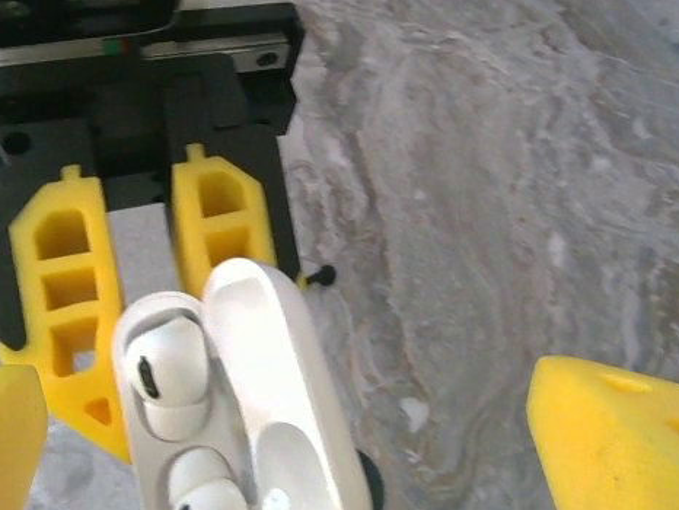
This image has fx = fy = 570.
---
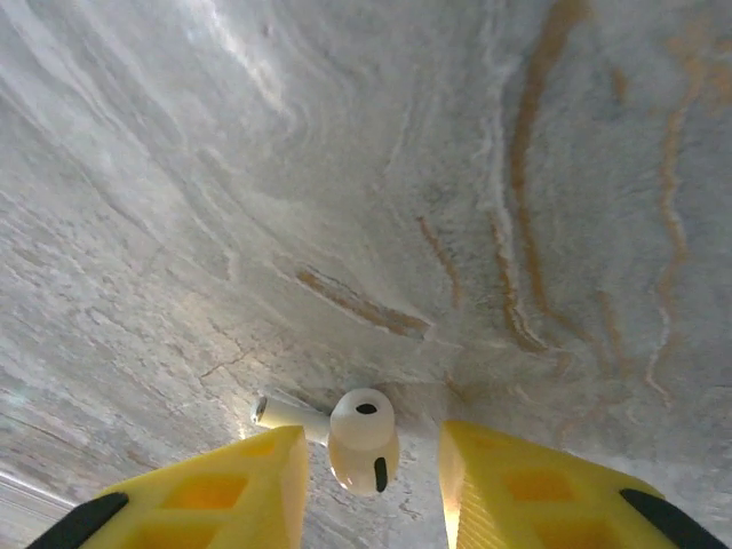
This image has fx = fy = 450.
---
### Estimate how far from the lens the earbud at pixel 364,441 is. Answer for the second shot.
9.2 centimeters

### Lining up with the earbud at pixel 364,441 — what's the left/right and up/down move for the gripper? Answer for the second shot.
Left by 0.2 centimeters, up by 0.2 centimeters

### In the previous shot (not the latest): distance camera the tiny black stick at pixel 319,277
41.9 centimeters

